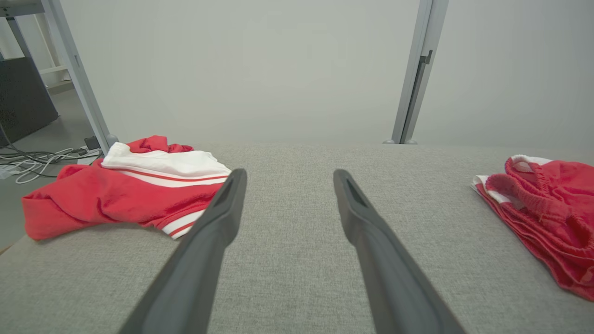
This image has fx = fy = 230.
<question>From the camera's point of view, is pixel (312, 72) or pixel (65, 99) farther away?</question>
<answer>pixel (65, 99)</answer>
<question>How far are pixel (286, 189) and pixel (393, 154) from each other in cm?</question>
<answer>20.2</answer>
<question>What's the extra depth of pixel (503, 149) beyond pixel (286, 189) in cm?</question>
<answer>10.6</answer>
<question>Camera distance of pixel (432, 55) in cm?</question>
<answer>58.0</answer>
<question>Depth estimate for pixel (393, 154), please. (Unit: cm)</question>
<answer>37.9</answer>
